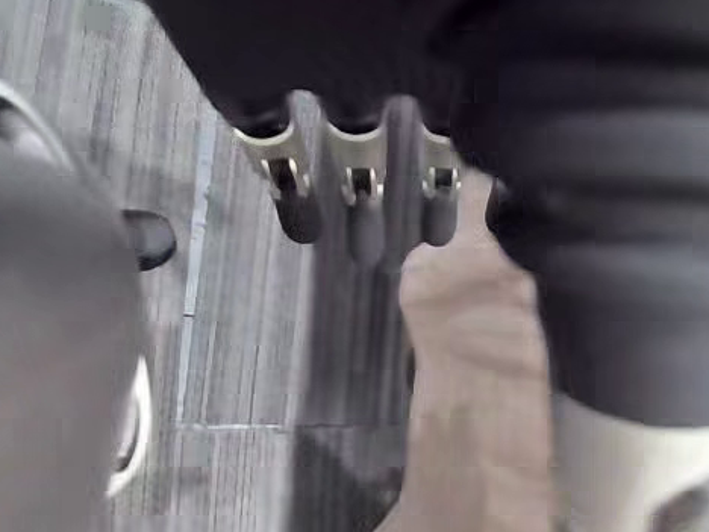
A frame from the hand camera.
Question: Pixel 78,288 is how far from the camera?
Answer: Depth: 7 in.

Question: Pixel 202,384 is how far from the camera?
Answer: Depth: 23 in.

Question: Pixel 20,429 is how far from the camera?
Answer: Depth: 6 in.

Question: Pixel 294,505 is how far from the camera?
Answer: Depth: 24 in.

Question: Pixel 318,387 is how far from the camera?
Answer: Depth: 26 in.

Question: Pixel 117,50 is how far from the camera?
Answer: Depth: 24 in.

